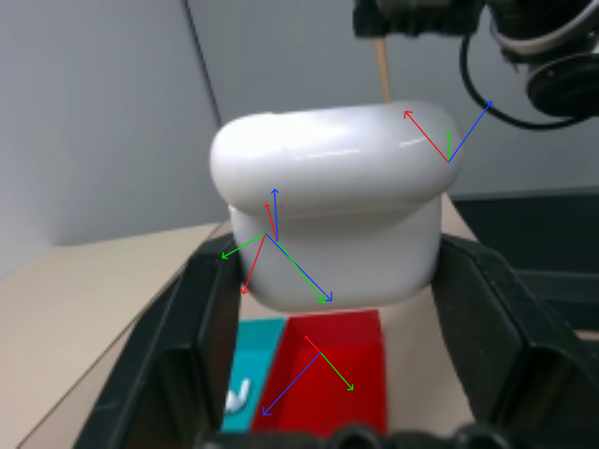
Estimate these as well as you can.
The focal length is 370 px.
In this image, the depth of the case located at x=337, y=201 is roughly 7.2 cm.
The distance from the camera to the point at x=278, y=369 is 28.7 cm.
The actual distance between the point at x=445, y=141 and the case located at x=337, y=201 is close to 2.4 cm.
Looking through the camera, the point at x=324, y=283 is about 8.9 cm away.
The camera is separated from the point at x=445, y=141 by 7.0 cm.
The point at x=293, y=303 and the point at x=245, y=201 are 3.1 cm apart.
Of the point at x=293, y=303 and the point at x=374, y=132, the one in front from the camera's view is the point at x=374, y=132.
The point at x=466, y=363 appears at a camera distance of 7.3 cm.
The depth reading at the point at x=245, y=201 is 7.4 cm.
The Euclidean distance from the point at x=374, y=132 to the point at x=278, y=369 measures 25.4 cm.
